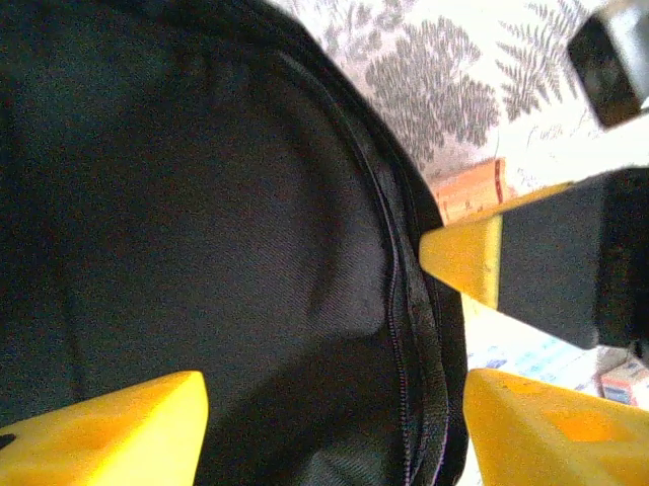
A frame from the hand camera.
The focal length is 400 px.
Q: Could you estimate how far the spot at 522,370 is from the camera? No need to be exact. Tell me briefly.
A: About 29 cm.
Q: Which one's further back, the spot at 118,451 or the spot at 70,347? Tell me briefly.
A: I'd go with the spot at 70,347.
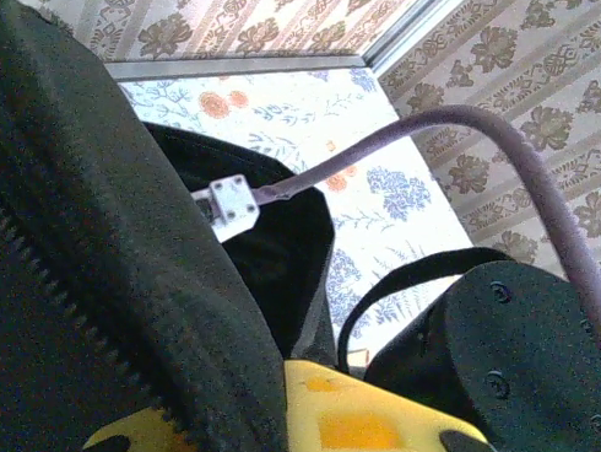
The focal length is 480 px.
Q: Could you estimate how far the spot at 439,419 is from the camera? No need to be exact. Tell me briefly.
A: About 7 cm.
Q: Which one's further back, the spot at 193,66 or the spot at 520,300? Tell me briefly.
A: I'd go with the spot at 193,66.
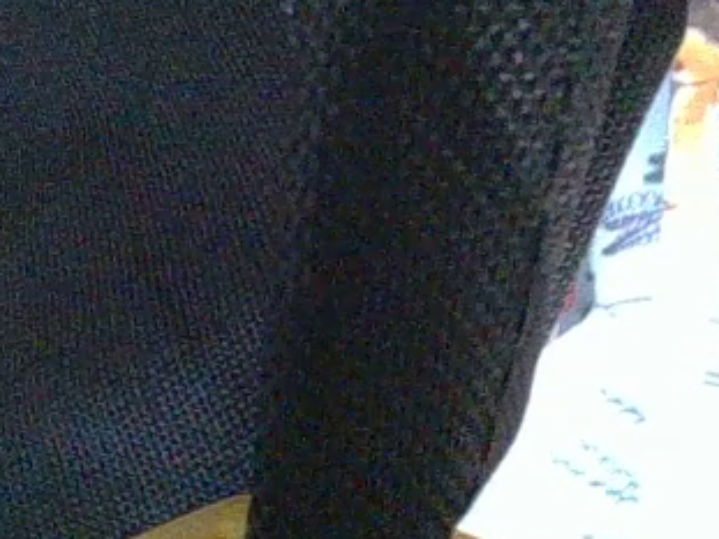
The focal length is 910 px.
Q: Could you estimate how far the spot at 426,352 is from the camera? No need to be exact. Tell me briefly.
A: About 7 cm.
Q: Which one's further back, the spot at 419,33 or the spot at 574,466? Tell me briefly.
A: I'd go with the spot at 574,466.
